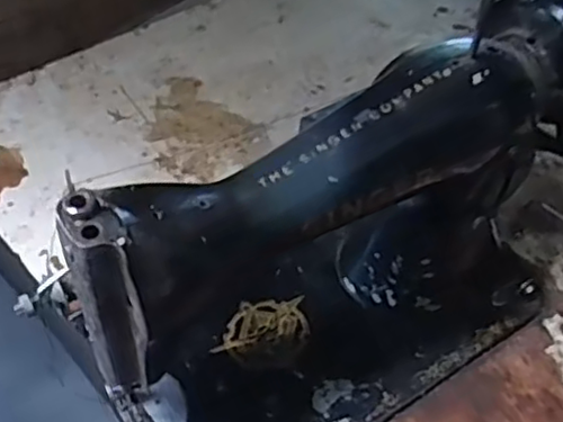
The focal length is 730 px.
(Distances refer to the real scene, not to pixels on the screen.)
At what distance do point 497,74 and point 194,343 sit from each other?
253mm

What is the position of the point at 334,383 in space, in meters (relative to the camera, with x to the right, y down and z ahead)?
(0.034, 0.112, 0.478)

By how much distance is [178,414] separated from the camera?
454mm

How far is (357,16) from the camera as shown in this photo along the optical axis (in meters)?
0.713

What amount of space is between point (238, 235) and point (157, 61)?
35.9 cm

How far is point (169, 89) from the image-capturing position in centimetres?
63.9

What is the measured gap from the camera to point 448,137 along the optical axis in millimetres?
393

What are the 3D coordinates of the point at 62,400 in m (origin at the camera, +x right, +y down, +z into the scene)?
(-0.136, 0.117, 0.444)

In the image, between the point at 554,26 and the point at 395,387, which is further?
the point at 395,387

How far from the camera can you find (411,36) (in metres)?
0.689

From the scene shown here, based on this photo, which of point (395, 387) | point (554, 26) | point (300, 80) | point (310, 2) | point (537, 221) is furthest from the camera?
point (310, 2)

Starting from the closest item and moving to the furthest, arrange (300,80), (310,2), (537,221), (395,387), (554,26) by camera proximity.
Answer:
1. (554,26)
2. (395,387)
3. (537,221)
4. (300,80)
5. (310,2)

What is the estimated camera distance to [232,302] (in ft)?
1.657

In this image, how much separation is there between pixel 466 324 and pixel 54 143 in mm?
350

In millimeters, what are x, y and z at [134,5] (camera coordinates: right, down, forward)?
(-169, -236, 824)

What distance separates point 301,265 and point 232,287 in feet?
0.189

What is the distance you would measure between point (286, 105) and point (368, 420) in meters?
0.287

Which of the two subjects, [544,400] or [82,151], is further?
[82,151]

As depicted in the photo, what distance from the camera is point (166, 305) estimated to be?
0.327 meters

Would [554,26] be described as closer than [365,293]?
Yes

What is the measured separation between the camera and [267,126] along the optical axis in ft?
2.022

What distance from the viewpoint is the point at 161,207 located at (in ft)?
1.084

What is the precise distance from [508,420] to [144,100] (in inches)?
15.04
